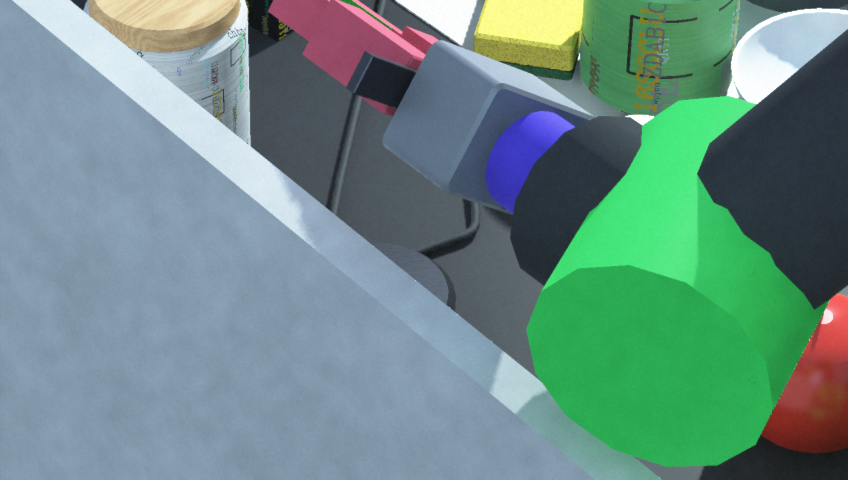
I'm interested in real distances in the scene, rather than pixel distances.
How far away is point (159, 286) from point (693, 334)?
14.31 inches

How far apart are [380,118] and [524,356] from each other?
207 mm

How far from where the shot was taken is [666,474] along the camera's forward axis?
175.3cm

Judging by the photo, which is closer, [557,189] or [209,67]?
[557,189]

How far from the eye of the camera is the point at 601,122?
1354mm

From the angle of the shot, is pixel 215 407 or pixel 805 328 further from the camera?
pixel 215 407

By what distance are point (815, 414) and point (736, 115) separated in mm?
421

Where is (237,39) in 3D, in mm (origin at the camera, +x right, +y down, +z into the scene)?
(-99, -106, 1835)

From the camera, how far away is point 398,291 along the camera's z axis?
1.41m

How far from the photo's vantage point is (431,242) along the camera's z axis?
187.1 centimetres

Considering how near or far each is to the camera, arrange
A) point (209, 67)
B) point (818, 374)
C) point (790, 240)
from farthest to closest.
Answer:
point (209, 67), point (818, 374), point (790, 240)

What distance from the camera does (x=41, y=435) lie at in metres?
1.74

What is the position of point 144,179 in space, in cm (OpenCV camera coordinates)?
(-12.3, -2.7, 152.6)

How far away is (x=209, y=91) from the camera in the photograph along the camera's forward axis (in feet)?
6.03

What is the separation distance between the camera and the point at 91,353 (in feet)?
5.42

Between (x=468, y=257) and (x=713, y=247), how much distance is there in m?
0.61

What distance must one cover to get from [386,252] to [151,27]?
17.0 cm

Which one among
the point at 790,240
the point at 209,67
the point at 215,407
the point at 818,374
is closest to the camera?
the point at 790,240

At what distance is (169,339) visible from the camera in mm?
1577

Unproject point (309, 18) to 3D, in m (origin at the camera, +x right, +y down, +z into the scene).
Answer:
(-0.049, -0.095, 1.479)

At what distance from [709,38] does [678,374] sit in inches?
25.92

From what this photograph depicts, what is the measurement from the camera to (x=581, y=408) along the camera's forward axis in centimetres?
132.0

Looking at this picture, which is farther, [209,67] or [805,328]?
[209,67]
